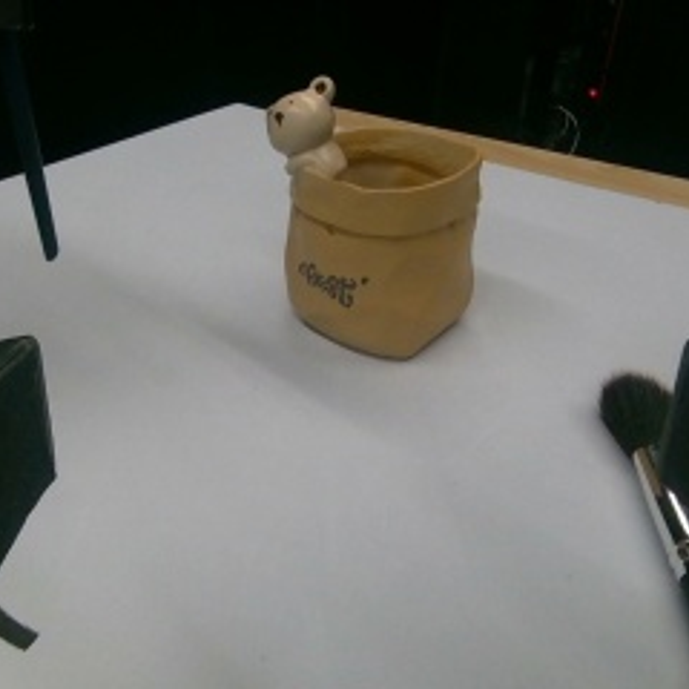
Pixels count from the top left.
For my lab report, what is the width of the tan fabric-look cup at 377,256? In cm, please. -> 7.5 centimetres.
